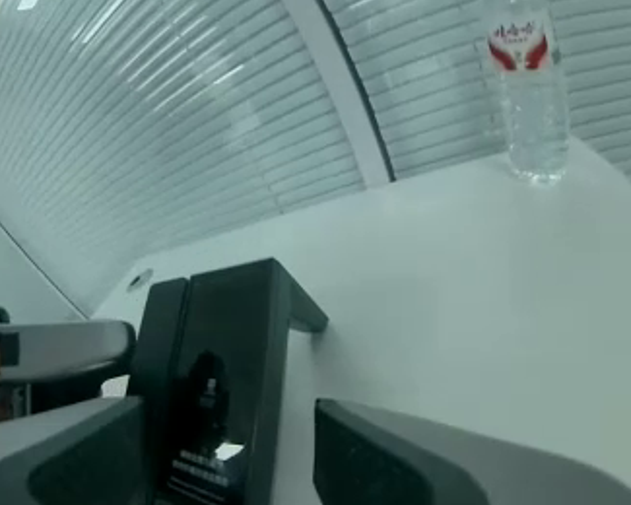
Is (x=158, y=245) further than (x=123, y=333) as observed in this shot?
Yes

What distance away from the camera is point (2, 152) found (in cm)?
44.4

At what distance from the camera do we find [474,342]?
0.214 m

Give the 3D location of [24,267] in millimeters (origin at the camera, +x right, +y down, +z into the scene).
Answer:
(-1021, 45, 714)

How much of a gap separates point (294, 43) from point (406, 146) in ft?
0.644

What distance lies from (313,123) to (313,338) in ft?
0.946

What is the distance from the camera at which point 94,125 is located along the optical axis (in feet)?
1.339

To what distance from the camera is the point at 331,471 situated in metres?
0.077

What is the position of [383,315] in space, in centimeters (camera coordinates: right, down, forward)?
(6.2, 5.5, 26.5)

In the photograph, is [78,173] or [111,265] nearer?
[78,173]

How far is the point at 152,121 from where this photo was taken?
405 mm

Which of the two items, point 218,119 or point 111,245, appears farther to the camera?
point 111,245

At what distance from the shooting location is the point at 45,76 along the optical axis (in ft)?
1.128

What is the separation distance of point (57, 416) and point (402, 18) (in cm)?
43.6

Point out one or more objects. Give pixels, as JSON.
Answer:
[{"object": "water bottle", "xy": [527, 86]}, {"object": "telephone", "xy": [214, 436]}]

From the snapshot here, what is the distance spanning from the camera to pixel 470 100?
34.6 cm

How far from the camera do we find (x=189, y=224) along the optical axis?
0.527m

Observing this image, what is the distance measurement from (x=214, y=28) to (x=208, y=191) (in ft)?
0.845
